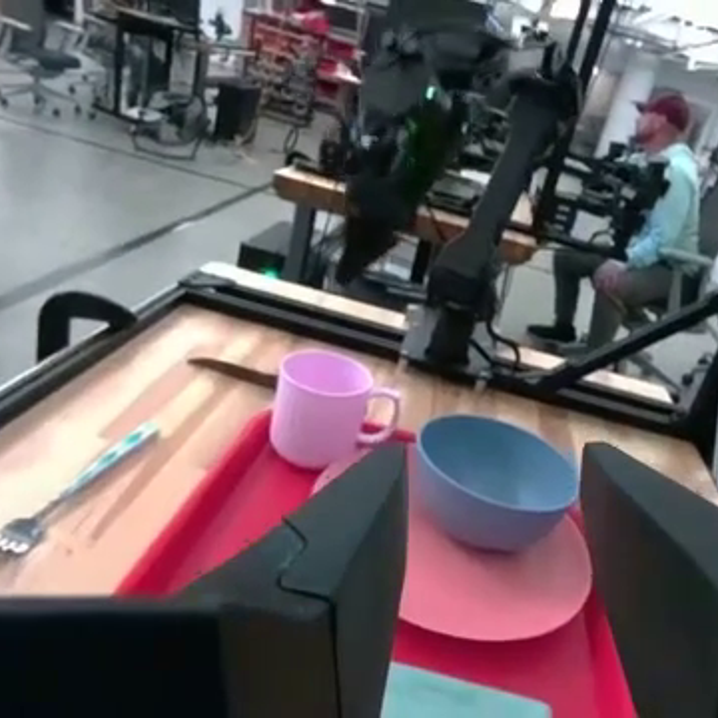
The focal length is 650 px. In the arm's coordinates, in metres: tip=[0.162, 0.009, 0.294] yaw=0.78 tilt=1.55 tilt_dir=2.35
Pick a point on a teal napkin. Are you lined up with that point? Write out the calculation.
Teal napkin: pixel (437, 689)
Where the gripper would land if it went straight down: below the picture
Gap right in the picture ≈ 0.055 m
Gap up in the picture ≈ 0.228 m
Picture right, in the arm's axes = (cos(yaw), sin(yaw)) = (cos(0.78), sin(0.78)) = (0.711, 0.703)
Picture up, in the arm's axes = (-sin(yaw), cos(yaw)) = (-0.703, 0.711)
Move = gap right × picture right + gap up × picture up = 0.055 × (0.711, 0.703) + 0.228 × (-0.703, 0.711) = (-0.121, 0.201) m
Target = tip + move = (0.162, 0.009) + (-0.121, 0.201) = (0.041, 0.210) m
Distance to move = √((-0.121)² + 0.201²) = 0.235 m
Lined up (within 0.02 m)? 0.235 ≥ 0.02, so no
